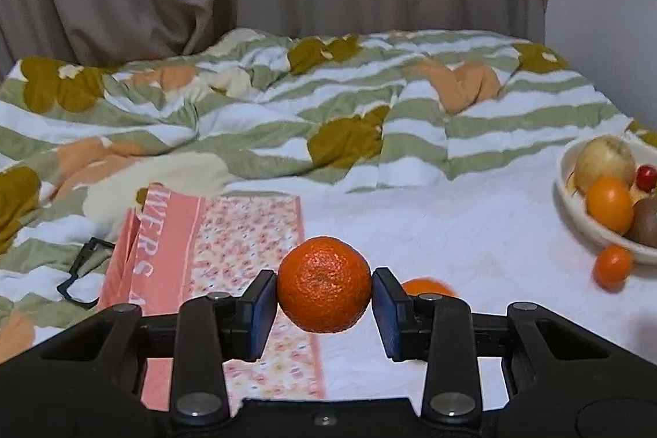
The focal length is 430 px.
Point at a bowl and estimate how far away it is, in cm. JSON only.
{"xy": [568, 199], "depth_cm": 37.0}
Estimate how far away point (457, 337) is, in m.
0.087
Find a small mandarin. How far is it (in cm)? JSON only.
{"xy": [323, 284], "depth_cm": 14.1}
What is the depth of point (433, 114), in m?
0.867
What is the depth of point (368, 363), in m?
0.301
